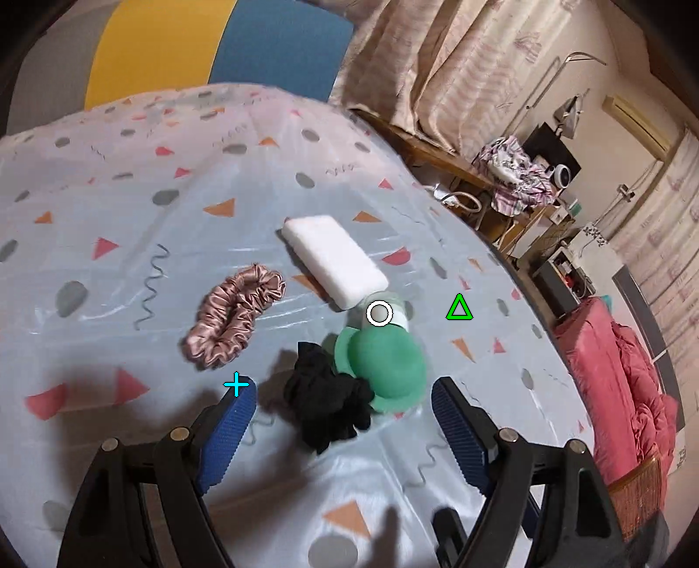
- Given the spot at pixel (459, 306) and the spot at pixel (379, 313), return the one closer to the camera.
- Pretty sure it's the spot at pixel (379, 313).
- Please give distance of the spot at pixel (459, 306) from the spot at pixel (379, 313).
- 14.4 cm or so.
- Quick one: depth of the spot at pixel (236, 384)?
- Looks like 10.5 cm.
